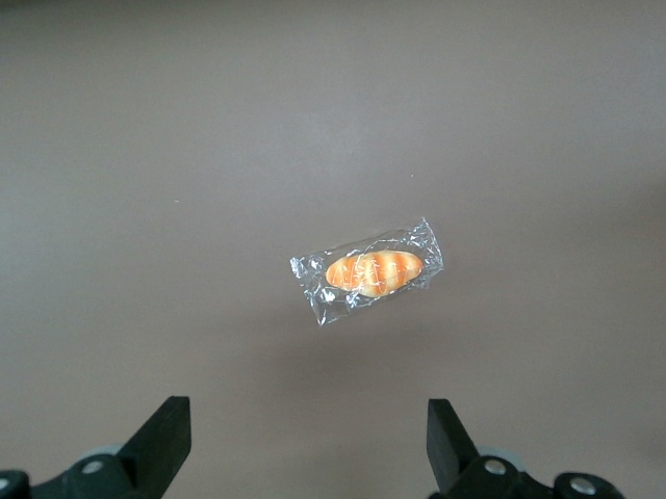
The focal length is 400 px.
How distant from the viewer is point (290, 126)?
56.2cm

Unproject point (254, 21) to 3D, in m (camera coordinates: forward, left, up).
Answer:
(0.548, 0.111, 0.320)

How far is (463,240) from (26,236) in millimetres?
633

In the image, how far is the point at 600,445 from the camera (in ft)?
1.97

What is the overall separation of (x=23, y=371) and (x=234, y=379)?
0.32 m

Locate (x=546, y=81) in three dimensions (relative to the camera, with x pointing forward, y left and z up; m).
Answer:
(0.551, -0.290, 0.239)

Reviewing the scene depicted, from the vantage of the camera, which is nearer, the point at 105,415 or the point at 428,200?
the point at 428,200

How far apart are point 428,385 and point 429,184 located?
294 mm

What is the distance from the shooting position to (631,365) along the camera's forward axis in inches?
23.36

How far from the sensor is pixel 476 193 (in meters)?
0.57

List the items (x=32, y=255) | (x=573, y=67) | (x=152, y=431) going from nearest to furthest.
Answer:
(x=152, y=431)
(x=573, y=67)
(x=32, y=255)

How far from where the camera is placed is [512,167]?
1.859ft

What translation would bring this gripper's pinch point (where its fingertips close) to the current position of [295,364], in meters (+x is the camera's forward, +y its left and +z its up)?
(0.433, 0.048, -0.109)

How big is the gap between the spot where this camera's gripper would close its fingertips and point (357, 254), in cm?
41.6

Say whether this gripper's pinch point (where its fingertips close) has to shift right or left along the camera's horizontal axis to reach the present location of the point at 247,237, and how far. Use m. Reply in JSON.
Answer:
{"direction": "left", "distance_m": 0.115}

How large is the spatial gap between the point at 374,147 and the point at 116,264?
0.41 metres

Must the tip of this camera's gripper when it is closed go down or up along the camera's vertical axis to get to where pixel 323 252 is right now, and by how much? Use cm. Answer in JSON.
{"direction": "up", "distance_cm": 5.7}

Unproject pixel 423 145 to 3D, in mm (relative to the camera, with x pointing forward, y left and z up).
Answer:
(564, -122, 154)

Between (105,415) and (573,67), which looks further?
(105,415)

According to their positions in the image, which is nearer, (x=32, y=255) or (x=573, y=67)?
(x=573, y=67)

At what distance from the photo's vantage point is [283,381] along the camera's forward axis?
1.965ft

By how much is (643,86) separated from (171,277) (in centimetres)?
71.2

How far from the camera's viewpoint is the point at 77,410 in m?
0.61

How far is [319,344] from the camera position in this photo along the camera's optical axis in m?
0.59

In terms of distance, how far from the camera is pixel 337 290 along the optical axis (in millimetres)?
575

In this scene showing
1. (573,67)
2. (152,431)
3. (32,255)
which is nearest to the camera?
(152,431)

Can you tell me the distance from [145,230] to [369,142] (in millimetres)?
345
